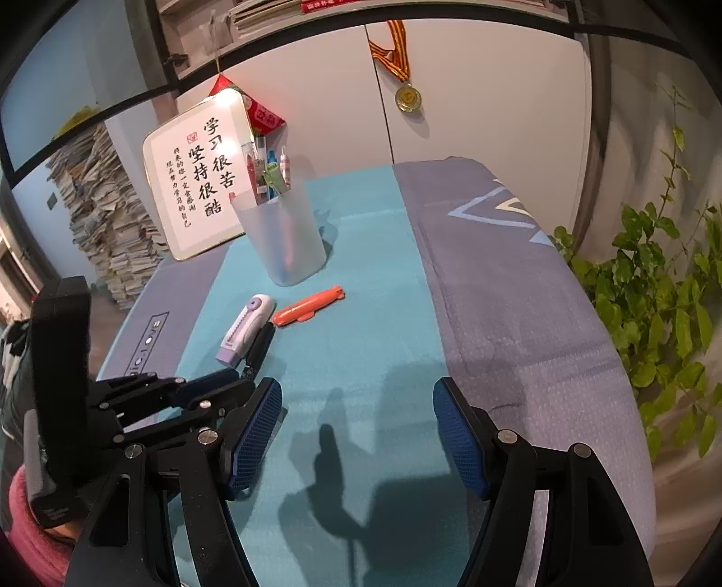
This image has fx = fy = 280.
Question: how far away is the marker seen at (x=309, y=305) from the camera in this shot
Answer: Estimated at 24.4 cm.

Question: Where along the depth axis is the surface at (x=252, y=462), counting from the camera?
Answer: Looks like 7.6 cm.

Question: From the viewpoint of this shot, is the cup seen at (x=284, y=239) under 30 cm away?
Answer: Yes

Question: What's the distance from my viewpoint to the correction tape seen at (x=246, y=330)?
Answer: Maybe 23.2 cm.

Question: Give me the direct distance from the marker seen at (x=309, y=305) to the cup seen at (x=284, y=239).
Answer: My estimate is 6.5 cm.

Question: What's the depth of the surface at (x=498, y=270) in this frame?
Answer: 23.7 cm.

